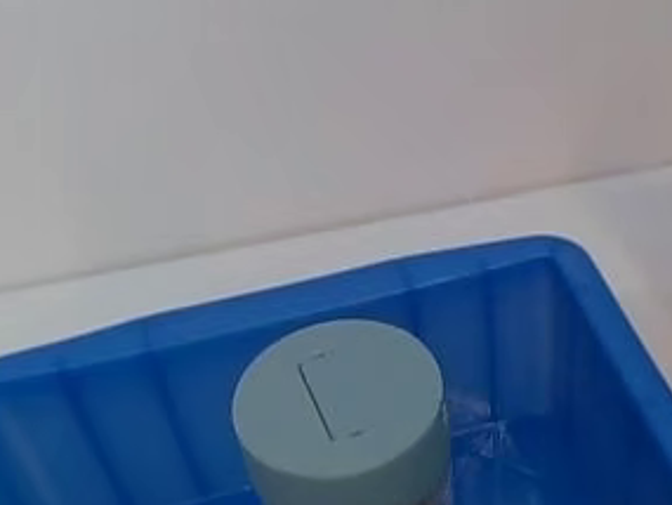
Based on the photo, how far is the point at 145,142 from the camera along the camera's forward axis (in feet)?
1.196

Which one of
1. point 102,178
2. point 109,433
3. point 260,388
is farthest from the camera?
point 102,178

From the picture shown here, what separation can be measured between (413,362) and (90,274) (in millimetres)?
215

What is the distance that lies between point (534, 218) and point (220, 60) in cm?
14.3

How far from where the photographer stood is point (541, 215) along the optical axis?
15.46 inches

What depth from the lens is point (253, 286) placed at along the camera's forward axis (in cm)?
38.1

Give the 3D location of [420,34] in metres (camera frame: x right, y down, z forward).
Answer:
(0.033, -0.082, 0.355)

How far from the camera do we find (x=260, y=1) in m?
0.338

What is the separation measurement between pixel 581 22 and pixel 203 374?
0.682ft

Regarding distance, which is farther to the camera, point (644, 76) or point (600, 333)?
point (644, 76)

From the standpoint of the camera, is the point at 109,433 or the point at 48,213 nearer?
the point at 109,433

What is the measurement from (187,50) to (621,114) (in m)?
0.180

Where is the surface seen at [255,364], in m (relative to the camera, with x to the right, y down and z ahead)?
(-0.018, 0.026, 0.222)

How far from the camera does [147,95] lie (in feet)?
1.160

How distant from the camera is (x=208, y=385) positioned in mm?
264

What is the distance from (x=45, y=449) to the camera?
26.3 centimetres

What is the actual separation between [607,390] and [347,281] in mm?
78

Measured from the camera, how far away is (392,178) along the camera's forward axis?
1.284 ft

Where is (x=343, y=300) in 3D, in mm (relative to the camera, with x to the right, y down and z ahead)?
(3, 13, 259)

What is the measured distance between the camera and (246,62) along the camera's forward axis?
35.2 centimetres

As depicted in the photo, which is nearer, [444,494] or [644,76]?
[444,494]

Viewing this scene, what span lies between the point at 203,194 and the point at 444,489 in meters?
0.196

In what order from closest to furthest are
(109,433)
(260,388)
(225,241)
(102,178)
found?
(260,388)
(109,433)
(102,178)
(225,241)
